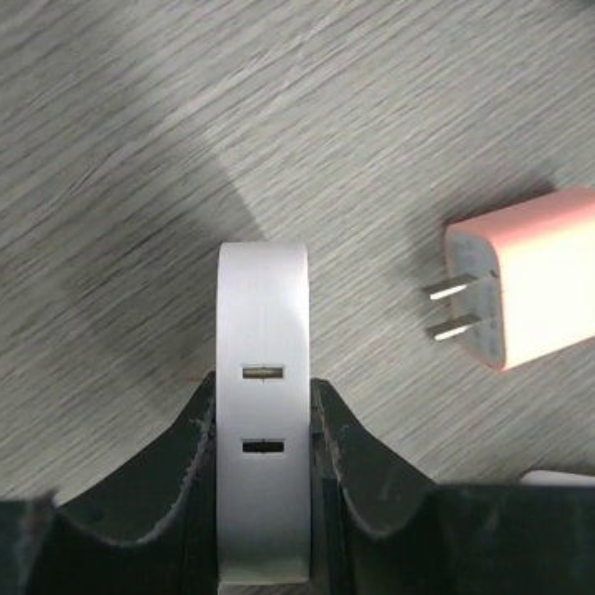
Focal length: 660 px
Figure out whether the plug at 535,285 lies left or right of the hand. Right for the plug at 535,285.
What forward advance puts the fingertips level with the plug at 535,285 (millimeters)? 34 mm.
